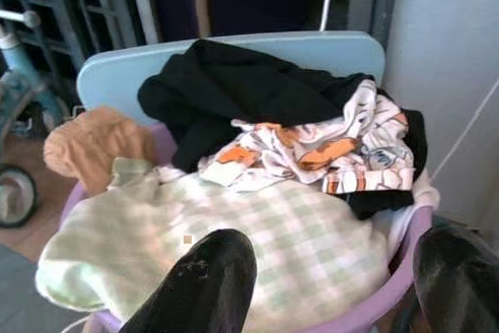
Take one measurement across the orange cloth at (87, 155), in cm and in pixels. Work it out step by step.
Physical size ≈ 9.6 cm
Opposite edges: (57, 172), (141, 125)
Size in the image = √((141 - 57)² + (172 - 125)²) = 96 px
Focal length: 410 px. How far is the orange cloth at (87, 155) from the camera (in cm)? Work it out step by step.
Distance from the camera = focal length · physical size / size in the image = 410 · 9.6 / 96 = 41.0 cm
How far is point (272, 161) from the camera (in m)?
0.397
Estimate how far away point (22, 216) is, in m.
1.091
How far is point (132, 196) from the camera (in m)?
0.390
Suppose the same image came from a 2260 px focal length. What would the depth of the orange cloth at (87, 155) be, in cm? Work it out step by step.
Distance from the camera = focal length · physical size / size in the image = 2260 · 9.6 / 96 = 226.0 cm
